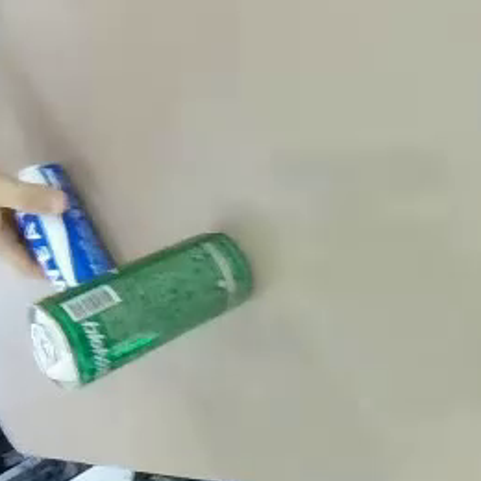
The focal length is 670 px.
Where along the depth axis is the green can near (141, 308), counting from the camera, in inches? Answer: 13.4 in
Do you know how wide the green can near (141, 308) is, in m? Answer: 0.047 m
